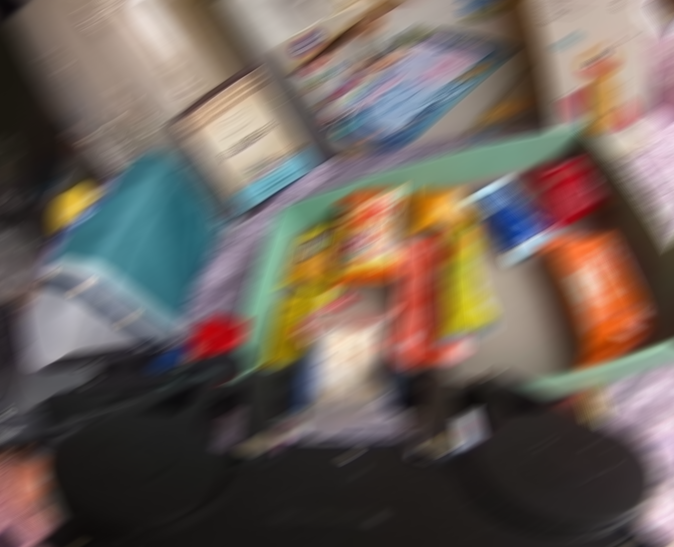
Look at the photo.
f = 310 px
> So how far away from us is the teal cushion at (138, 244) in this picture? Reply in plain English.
Somewhere near 41.2 cm.
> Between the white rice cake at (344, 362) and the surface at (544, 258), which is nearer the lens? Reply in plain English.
Closer: the white rice cake at (344, 362)
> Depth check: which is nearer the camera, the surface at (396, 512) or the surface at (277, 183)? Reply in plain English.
It looks like the surface at (396, 512) is nearer.
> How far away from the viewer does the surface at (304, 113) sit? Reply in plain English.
Its depth is about 44.6 cm.
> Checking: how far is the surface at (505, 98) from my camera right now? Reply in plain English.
I'd say 33.7 cm.
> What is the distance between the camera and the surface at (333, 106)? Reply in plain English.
I'd estimate 41.1 cm.
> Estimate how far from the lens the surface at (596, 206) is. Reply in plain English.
It's roughly 21.7 cm from the lens.
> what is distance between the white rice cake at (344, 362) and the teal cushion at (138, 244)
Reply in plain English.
About 44.1 cm, straight-line.
